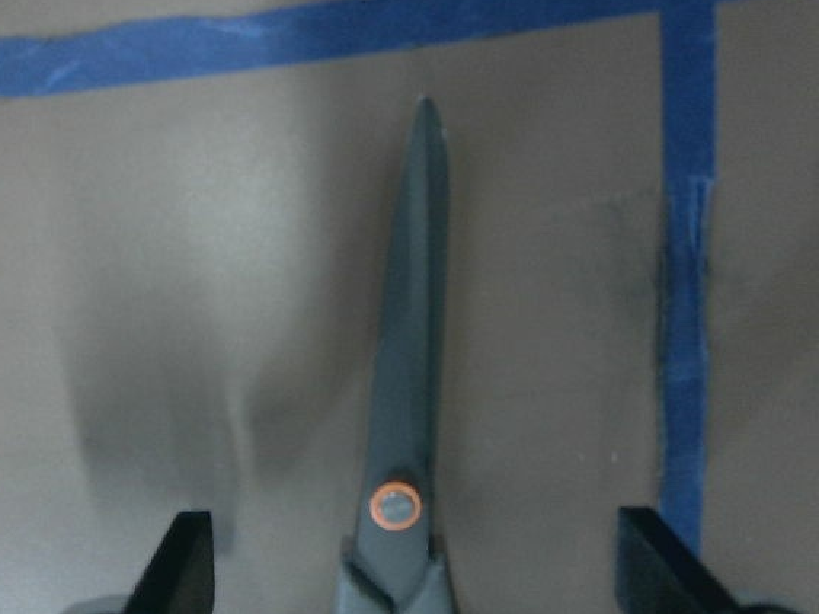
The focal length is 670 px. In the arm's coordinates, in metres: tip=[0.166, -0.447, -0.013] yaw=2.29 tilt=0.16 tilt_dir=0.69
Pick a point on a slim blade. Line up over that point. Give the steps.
Slim blade: pixel (412, 326)
Where the gripper would land: (409, 526)
Offset right in the picture ≈ 0.000 m
Offset up in the picture ≈ 0.053 m
Picture right, in the arm's axes = (cos(yaw), sin(yaw)) = (cos(2.29), sin(2.29)) = (-0.659, 0.752)
Picture up, in the arm's axes = (-sin(yaw), cos(yaw)) = (-0.752, -0.659)
Move = offset right × picture right + offset up × picture up = 0.000 × (-0.659, 0.752) + 0.053 × (-0.752, -0.659) = (-0.040, -0.035) m
New position = tip + move = (0.166, -0.447) + (-0.040, -0.035) = (0.126, -0.482) m
Length of the move = √((-0.040)² + (-0.035)²) = 0.053 m
Lined up to begin with (within 0.02 m)? 0.053 ≥ 0.02, so no
